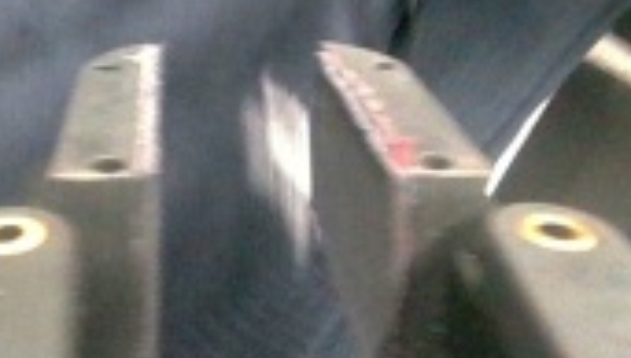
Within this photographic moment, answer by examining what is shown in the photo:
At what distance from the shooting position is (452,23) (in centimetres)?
24.1

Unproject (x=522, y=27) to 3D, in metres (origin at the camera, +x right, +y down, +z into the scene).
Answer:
(0.060, -0.045, 0.249)

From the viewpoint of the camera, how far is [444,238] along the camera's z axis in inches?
3.06

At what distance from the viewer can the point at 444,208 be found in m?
0.077

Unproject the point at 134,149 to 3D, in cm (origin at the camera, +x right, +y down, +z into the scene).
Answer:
(-1.9, -0.3, 8.0)

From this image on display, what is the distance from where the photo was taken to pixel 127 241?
0.250ft

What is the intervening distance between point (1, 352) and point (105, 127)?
0.035 metres

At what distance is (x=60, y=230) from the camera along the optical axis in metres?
0.069

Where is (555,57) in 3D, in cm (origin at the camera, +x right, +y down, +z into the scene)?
(6.8, -3.6, 24.5)

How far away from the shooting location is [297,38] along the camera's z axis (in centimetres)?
20.7

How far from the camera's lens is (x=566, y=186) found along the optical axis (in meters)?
0.287

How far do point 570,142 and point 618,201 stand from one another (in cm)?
2.6

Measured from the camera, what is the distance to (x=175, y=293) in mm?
151

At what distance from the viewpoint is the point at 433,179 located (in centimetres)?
7.7
